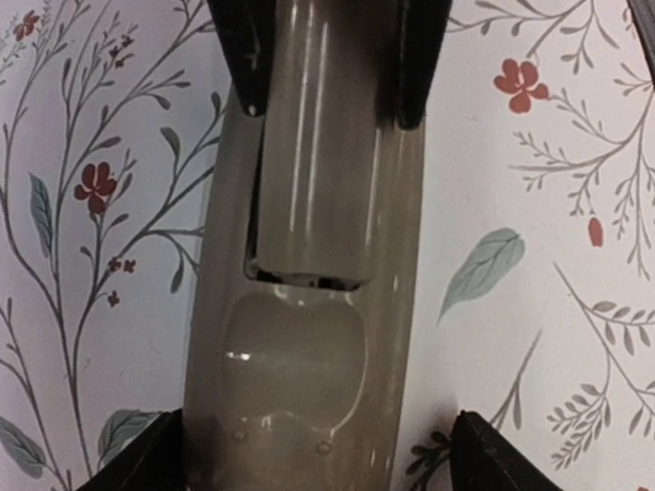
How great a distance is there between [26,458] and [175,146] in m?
0.111

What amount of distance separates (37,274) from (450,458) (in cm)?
12.9

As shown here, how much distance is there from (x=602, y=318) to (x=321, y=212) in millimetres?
87

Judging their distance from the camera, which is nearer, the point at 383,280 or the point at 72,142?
the point at 383,280

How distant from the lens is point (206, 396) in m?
0.085

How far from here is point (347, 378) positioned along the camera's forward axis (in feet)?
0.270

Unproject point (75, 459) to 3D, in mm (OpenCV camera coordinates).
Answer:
(-74, 65, 100)

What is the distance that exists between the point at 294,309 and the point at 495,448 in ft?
0.167

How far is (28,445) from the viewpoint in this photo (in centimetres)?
10.0

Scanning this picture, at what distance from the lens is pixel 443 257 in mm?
106

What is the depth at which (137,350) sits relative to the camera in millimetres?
104

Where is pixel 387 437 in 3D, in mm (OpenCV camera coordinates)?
(14, 45, 91)

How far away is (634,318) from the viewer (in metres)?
0.101

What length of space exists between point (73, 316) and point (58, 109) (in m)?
0.069

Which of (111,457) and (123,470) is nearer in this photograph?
(123,470)

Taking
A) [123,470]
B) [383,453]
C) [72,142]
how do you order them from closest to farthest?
[123,470]
[383,453]
[72,142]

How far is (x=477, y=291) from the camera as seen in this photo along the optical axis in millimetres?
104

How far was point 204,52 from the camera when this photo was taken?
11.7cm

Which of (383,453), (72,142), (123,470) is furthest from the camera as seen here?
(72,142)

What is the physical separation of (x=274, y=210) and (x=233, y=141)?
0.024 metres

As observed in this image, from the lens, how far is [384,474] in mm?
90

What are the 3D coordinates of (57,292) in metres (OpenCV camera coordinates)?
(-0.080, 0.015, 0.107)
